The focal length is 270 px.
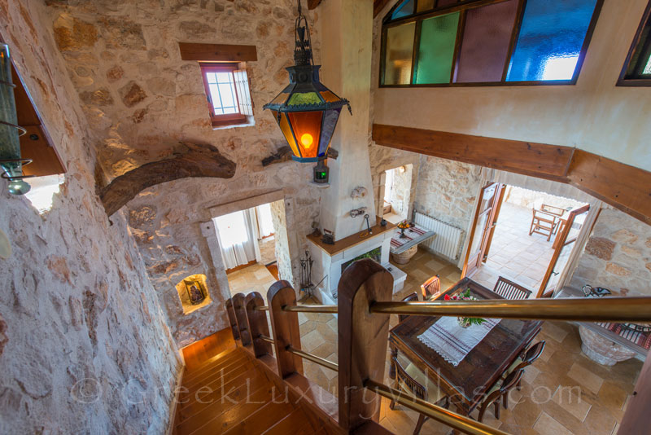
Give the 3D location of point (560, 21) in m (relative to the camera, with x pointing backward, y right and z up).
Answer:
(-2.29, 1.97, 1.64)

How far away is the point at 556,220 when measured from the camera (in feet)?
21.4

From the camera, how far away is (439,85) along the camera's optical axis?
10.5ft

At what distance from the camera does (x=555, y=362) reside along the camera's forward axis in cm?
368

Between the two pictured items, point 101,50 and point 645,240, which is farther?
point 645,240

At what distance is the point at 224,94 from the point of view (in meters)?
3.23

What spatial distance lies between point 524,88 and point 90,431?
3772 mm

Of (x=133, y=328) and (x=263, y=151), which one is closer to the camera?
(x=133, y=328)

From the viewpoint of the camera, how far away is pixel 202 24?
2.75 meters

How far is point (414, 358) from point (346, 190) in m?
2.26

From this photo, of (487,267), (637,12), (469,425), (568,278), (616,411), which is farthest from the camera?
(487,267)

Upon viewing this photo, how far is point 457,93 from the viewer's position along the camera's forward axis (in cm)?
305

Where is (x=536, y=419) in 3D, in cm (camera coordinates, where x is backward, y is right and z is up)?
(-309, 239, -229)

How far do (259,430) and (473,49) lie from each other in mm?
3784

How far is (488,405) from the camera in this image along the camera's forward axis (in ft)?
9.98

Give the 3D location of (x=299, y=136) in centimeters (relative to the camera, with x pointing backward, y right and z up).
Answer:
(-166, -16, 49)

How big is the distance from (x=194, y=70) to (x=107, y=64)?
723mm

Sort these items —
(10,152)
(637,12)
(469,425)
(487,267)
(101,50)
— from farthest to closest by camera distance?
(487,267) → (101,50) → (637,12) → (10,152) → (469,425)

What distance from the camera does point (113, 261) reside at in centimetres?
202

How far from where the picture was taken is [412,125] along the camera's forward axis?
3.63 m

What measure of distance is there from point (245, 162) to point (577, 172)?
11.0 feet

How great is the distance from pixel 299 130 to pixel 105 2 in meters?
2.26
